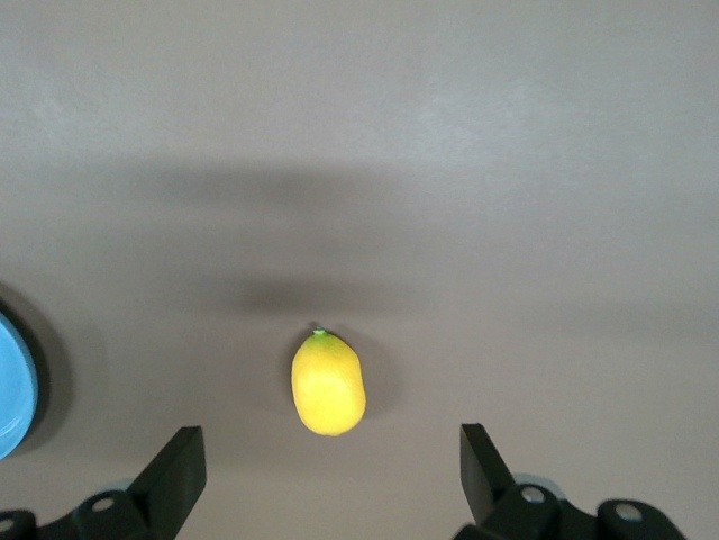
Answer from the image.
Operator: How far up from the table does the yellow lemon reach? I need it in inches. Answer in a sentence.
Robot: I'd say 2.3 inches.
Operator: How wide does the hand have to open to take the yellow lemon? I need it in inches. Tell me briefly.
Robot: Somewhere near 2.1 inches.
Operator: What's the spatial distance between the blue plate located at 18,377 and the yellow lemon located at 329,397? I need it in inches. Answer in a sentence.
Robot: The distance is about 11.5 inches.
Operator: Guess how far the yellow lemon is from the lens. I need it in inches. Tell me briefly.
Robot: Roughly 13.3 inches from the viewpoint.
